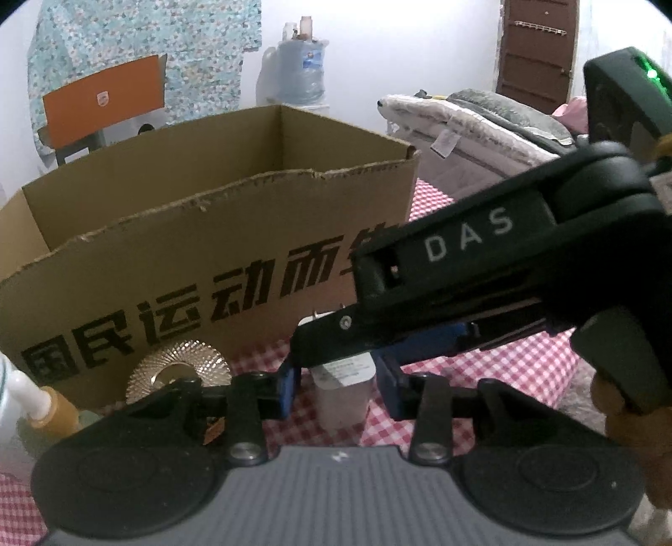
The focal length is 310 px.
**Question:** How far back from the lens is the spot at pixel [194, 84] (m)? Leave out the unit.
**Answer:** 1.326

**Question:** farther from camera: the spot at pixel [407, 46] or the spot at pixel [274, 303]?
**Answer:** spot at pixel [407, 46]

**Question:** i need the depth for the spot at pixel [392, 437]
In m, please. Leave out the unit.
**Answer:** 0.153

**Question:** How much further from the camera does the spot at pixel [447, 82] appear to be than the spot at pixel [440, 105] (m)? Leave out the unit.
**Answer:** 1.519

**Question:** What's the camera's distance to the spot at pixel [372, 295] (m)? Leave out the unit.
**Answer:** 0.074

